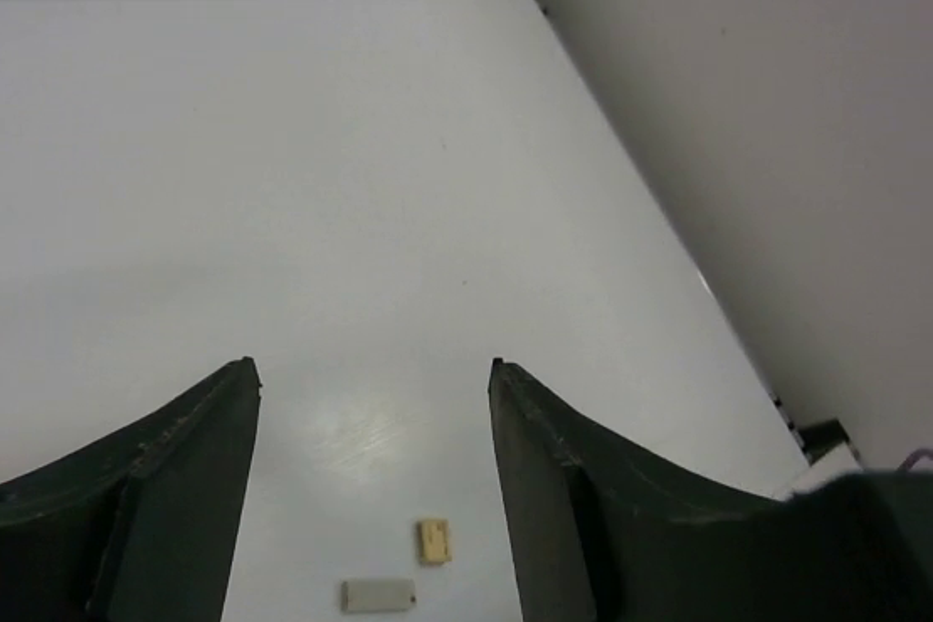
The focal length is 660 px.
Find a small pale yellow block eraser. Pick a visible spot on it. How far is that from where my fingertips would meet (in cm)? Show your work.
Where the fingertips would meet: pixel (371, 375), depth ≈ 14.9 cm
Small pale yellow block eraser: pixel (434, 535), depth ≈ 51.3 cm
Forward = object depth − fingertip depth = 51.3 − 14.9 = 36.4 cm
Right of the fingertips ≈ 3.3 cm
Down from the fingertips ≈ 17.1 cm
Total distance = √(forward² + right² + down²) = √(36.4² + 3.3² + 17.1²) = 40.4 cm
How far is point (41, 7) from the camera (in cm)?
58.7
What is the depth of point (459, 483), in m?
0.55
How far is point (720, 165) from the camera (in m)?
0.83
